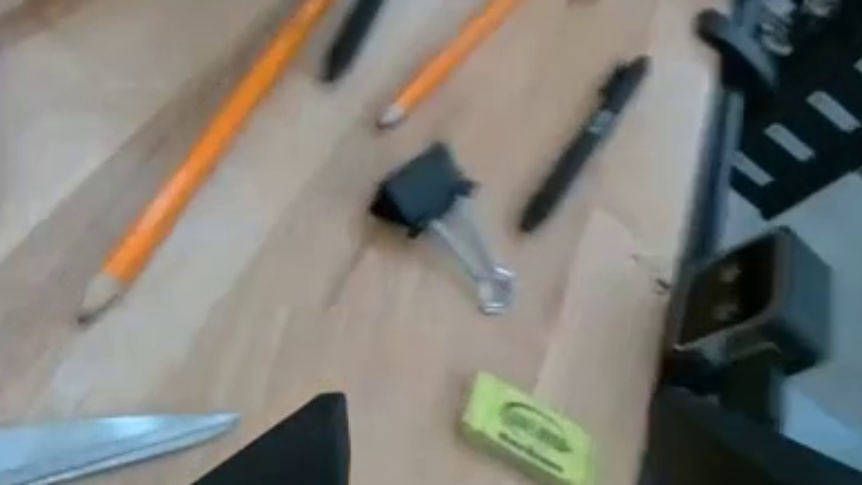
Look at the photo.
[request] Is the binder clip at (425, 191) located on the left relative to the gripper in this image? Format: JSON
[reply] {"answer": true}
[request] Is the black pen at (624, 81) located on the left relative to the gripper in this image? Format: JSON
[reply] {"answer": false}
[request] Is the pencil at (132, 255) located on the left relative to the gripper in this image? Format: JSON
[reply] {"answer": true}
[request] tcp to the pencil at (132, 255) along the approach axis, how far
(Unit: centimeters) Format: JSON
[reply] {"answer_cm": 7.4}
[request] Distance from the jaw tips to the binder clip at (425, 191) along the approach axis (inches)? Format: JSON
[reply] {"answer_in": 4.9}
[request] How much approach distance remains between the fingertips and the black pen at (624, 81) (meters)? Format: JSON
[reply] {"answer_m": 0.237}
